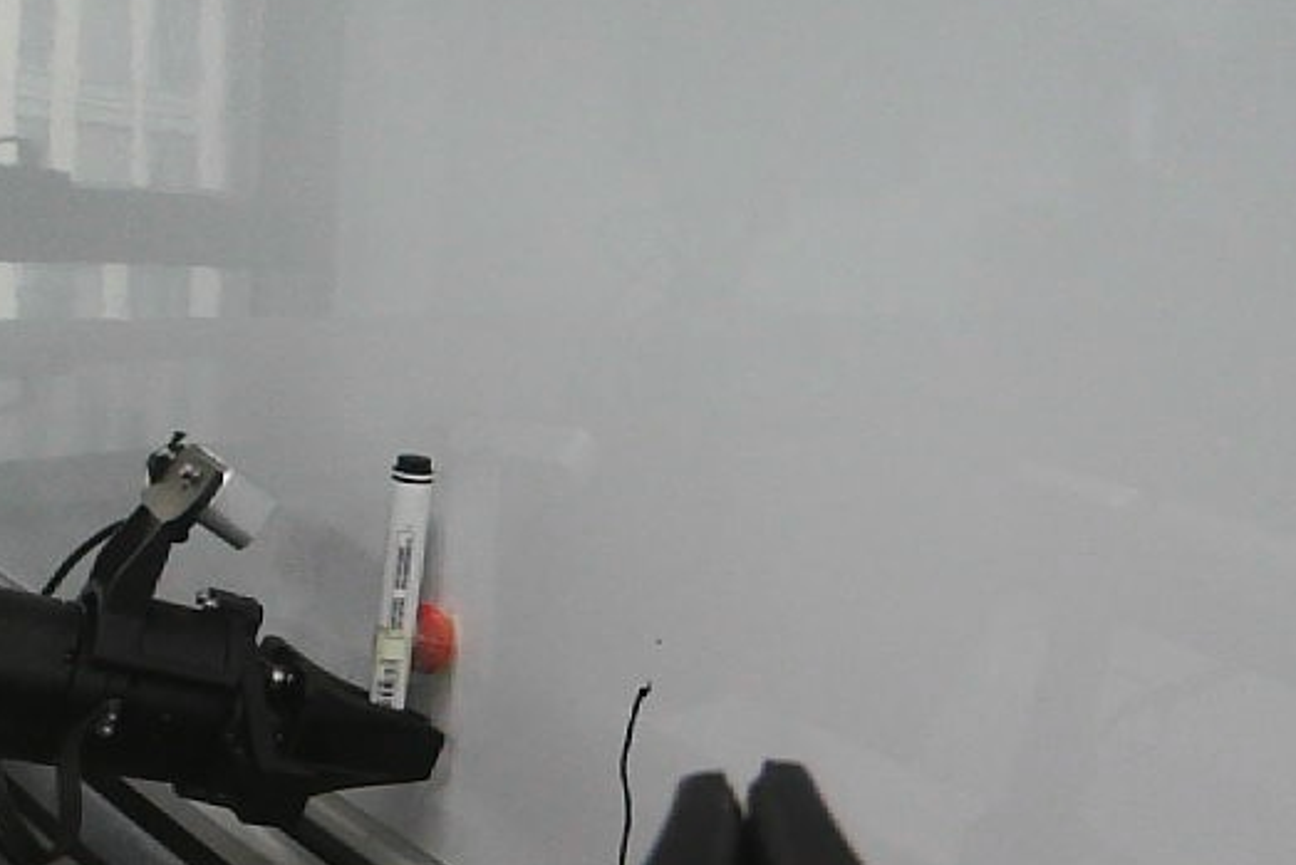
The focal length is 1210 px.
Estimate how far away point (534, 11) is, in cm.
41.5
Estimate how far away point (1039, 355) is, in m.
0.321
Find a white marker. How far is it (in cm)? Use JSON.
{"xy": [412, 469], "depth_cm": 47.9}
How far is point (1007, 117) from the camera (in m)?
0.317
